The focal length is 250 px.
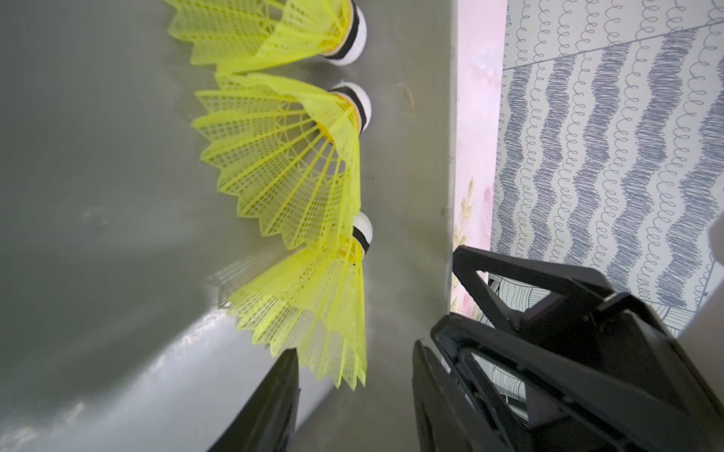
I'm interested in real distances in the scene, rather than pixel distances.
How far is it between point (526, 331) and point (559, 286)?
35mm

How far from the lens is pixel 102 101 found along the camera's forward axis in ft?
0.248

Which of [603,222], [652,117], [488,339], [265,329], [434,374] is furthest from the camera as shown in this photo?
[603,222]

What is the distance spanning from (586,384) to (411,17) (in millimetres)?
154

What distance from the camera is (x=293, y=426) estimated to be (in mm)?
89

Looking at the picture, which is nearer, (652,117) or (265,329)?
(265,329)

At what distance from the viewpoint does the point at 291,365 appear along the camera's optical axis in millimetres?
86

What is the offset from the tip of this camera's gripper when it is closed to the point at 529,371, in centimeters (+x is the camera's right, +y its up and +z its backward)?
(6.8, -0.5, -0.4)

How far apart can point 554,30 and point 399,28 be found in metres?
0.429

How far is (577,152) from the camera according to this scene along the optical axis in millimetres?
405

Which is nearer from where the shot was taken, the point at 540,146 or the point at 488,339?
the point at 488,339

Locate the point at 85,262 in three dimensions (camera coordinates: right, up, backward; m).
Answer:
(-0.083, -0.012, -0.078)

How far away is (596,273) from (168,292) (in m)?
0.211

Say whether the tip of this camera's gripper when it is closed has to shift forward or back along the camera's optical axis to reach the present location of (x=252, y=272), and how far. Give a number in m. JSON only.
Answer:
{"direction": "forward", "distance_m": 0.024}

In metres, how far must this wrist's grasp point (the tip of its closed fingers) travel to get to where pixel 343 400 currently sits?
0.103

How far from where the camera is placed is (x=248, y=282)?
0.385 feet

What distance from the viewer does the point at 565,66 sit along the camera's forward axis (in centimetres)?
38.7

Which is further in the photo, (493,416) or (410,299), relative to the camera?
(410,299)

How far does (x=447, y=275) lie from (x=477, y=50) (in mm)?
278

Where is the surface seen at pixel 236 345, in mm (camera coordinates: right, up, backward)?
(-56, -55, -118)

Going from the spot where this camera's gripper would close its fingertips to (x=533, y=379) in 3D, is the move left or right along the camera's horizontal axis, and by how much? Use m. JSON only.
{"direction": "right", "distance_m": 0.068}

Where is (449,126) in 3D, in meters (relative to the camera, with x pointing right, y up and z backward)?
(0.044, 0.041, -0.119)

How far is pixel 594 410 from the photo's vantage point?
85 mm

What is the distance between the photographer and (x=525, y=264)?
144mm

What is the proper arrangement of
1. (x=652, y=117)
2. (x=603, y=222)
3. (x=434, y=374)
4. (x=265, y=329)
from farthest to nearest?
(x=603, y=222) > (x=652, y=117) > (x=265, y=329) > (x=434, y=374)

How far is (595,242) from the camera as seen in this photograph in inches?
16.53

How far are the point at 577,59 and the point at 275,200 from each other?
49.8 centimetres
